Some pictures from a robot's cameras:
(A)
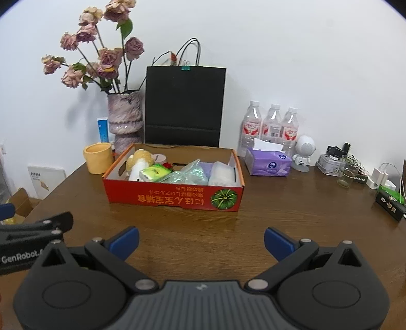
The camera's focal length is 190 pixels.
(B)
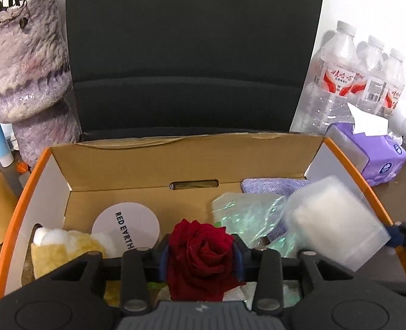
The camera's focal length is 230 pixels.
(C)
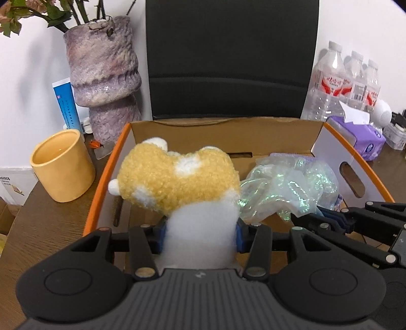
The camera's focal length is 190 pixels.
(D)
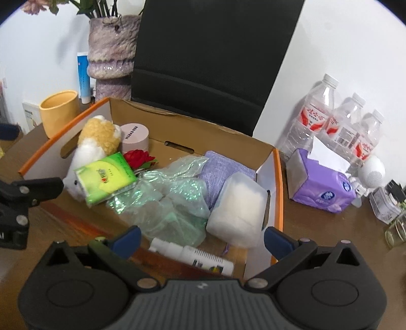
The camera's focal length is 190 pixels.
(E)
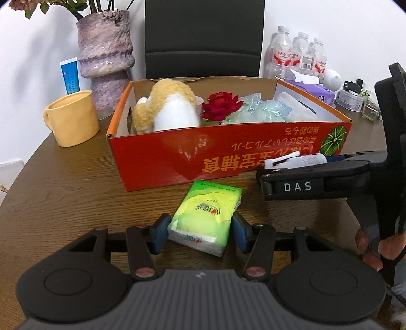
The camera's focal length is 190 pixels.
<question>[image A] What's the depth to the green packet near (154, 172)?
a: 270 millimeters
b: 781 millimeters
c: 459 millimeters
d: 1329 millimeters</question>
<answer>c: 459 millimeters</answer>
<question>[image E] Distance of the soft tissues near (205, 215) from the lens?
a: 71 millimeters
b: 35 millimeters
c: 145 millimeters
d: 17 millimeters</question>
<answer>c: 145 millimeters</answer>
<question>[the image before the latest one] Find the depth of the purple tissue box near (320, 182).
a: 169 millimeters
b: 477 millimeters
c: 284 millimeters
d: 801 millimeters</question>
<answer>c: 284 millimeters</answer>
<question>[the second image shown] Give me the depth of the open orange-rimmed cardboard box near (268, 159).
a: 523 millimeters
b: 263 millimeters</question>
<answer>b: 263 millimeters</answer>
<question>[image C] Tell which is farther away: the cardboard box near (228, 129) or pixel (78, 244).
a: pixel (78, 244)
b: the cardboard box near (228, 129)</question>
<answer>b: the cardboard box near (228, 129)</answer>
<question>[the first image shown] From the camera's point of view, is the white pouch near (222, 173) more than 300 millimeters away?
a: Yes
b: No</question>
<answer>a: Yes</answer>
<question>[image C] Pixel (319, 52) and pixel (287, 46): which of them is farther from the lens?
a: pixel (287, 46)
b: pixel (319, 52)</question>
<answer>b: pixel (319, 52)</answer>
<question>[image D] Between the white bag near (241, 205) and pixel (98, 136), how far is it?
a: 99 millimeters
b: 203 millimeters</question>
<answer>b: 203 millimeters</answer>
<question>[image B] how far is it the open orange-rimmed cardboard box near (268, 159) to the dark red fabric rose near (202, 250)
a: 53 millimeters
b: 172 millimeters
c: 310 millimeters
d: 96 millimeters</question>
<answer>b: 172 millimeters</answer>
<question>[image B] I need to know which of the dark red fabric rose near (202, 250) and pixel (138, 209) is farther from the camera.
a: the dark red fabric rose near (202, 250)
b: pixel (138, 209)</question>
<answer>b: pixel (138, 209)</answer>
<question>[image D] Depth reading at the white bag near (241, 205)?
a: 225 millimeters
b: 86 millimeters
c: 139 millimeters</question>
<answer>a: 225 millimeters</answer>
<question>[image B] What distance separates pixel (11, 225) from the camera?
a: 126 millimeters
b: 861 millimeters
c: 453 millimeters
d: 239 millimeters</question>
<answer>a: 126 millimeters</answer>
